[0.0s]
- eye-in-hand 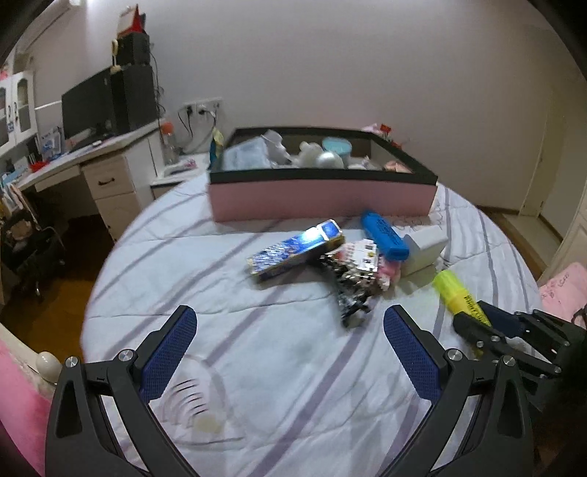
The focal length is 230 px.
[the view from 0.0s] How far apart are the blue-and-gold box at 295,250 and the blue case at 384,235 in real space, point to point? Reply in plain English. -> Straight line: 7.8 centimetres.
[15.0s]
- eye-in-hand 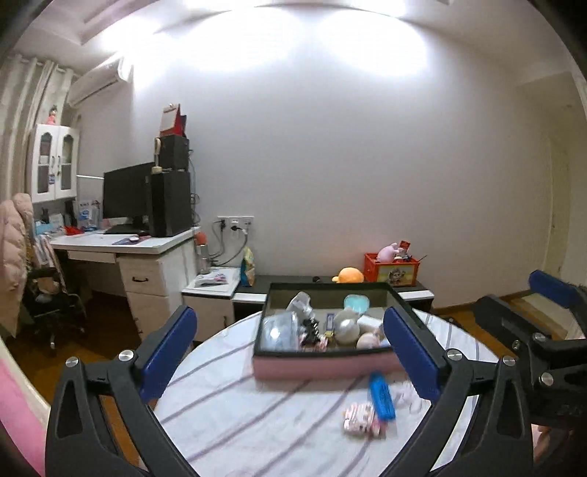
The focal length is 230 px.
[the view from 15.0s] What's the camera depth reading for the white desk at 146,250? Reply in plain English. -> It's about 91.5 centimetres away.
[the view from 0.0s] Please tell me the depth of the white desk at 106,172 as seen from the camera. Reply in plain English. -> It's roughly 75.0 centimetres from the lens.
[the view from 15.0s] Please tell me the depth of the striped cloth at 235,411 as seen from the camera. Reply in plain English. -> I'd say 21.8 centimetres.
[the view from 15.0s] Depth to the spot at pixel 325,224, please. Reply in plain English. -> The depth is 140.3 centimetres.
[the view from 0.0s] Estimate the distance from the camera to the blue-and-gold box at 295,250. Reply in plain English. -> It's 17.7 centimetres away.
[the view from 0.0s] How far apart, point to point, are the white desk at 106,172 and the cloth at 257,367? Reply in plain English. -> Straight line: 109.3 centimetres.
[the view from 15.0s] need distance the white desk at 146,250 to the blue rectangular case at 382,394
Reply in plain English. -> 105.5 centimetres or so.
